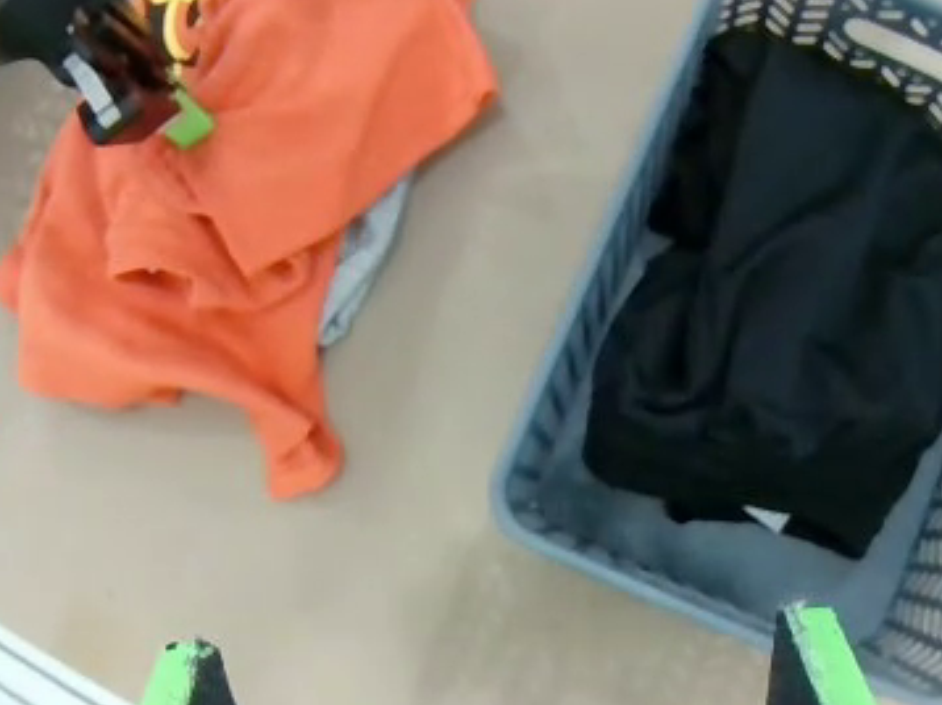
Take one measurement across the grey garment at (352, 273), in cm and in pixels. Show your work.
True size ≈ 8.8 cm
Edge pixels: (321, 345), (388, 193)
Apparent size = √((388 − 321)² + (345 − 193)²) = 166 px
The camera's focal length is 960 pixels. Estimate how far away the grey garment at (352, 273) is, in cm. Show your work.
Distance = focal length × true size ÷ apparent size = 960 × 8.8 ÷ 166 = 50.9 cm
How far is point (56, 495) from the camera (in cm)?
51.5
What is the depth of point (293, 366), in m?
0.493
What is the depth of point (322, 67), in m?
0.462
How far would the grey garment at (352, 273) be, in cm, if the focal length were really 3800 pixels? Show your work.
Distance = focal length × true size ÷ apparent size = 3800 × 8.8 ÷ 166 = 201.4 cm
